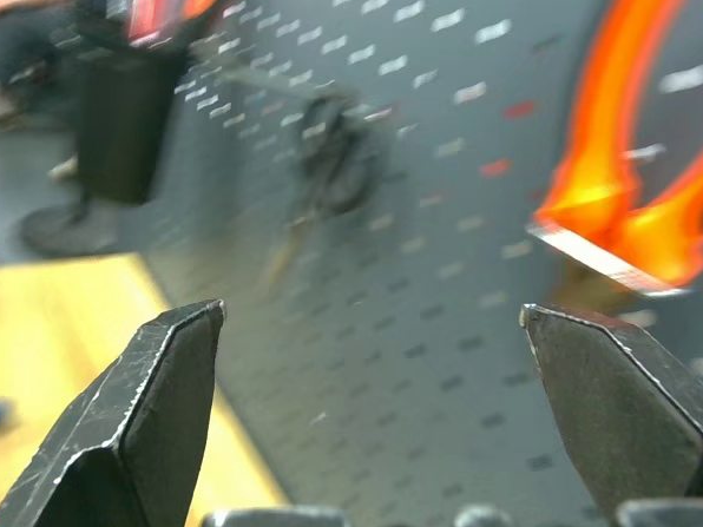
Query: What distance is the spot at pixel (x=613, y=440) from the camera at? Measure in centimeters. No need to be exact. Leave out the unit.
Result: 8
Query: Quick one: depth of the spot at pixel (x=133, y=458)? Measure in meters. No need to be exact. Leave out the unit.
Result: 0.06
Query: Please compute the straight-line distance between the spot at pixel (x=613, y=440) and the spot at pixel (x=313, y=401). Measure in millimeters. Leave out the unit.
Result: 237
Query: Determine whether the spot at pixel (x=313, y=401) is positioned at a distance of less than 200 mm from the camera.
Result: Nope
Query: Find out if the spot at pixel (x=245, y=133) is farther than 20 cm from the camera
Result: Yep
